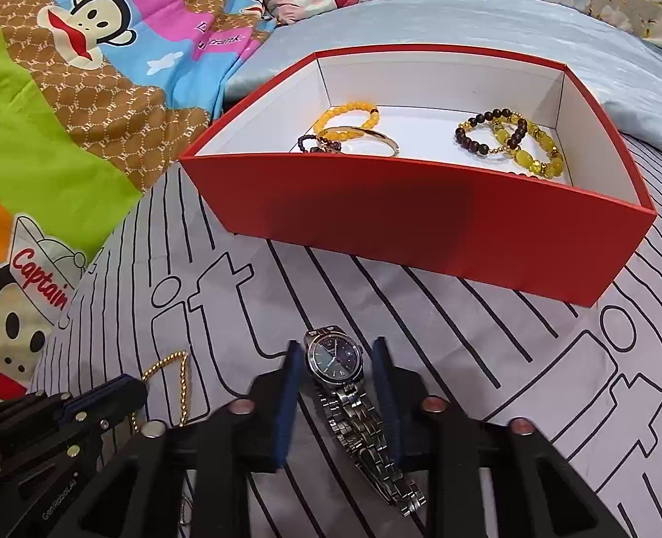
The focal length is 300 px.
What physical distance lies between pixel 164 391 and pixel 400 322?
0.437ft

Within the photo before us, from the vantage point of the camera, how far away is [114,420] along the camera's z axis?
4.39 inches

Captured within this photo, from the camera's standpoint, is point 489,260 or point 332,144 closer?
point 489,260

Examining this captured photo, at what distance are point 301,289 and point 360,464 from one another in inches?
3.56

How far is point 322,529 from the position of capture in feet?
0.283

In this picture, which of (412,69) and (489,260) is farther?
(412,69)

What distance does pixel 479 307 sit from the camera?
0.124 metres

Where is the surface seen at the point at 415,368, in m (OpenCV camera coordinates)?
(0.035, 0.042, 0.117)

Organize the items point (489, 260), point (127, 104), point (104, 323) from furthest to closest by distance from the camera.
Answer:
point (127, 104), point (104, 323), point (489, 260)

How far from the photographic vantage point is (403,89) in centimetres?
23.0

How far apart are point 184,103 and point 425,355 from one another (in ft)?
1.451

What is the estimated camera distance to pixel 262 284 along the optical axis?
164mm

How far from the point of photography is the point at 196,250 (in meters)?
0.197

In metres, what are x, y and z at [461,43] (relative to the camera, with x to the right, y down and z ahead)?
(0.156, -0.277, 0.261)

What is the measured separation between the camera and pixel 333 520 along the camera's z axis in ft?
0.288

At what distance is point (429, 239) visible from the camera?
4.77 inches

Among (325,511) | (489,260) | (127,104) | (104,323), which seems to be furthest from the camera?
(127,104)

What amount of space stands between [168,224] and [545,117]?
0.337 m

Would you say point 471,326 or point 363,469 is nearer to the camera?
point 363,469

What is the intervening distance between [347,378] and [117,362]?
16.0 centimetres

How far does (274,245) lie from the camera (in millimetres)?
178

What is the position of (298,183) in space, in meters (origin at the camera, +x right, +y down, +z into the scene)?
(-0.014, -0.037, 0.126)

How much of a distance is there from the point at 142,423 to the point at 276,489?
91 millimetres
